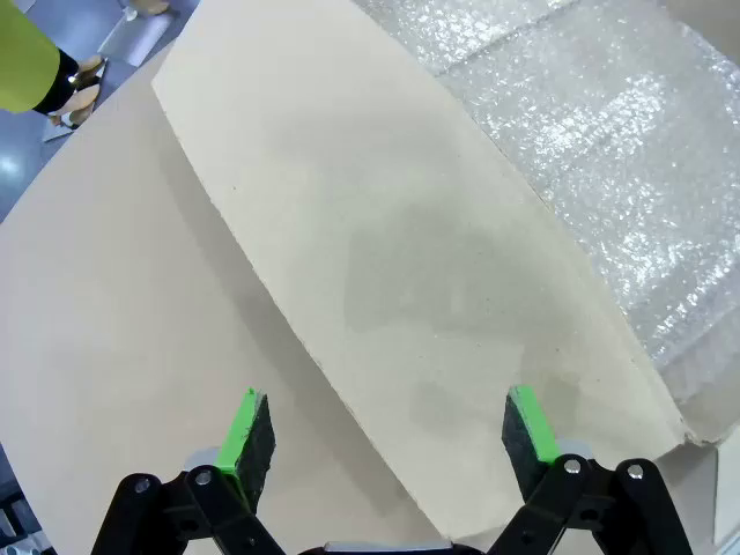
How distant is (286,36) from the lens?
177 mm

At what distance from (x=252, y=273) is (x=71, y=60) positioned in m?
2.25

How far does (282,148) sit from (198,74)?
9.0cm

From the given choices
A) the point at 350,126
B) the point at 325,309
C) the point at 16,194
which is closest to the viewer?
the point at 350,126

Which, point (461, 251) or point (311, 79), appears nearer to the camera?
point (461, 251)

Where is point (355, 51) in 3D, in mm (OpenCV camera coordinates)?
(-6, -99, 160)

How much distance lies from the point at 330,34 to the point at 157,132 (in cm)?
18.6

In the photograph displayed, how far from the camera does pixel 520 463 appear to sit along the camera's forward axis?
0.11 m

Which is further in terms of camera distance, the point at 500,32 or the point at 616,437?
the point at 500,32

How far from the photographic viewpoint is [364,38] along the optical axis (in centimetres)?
15.8

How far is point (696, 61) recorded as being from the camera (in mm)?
209

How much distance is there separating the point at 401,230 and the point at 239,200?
0.09 metres

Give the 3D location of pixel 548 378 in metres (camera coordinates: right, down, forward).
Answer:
(0.066, 0.035, 0.142)

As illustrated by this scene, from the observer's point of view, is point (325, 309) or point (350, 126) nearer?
point (350, 126)

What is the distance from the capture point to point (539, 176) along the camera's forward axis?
218 millimetres

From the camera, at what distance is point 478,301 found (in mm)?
151

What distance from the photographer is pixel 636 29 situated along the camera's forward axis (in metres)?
0.22

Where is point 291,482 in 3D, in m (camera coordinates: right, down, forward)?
(-0.048, 0.124, 0.239)

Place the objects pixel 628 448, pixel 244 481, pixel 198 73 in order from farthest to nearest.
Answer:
pixel 198 73 → pixel 628 448 → pixel 244 481

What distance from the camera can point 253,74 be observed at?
190mm

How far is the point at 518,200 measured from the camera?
138 millimetres

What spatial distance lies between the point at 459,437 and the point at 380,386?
40 mm

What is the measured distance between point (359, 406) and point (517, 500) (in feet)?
0.27
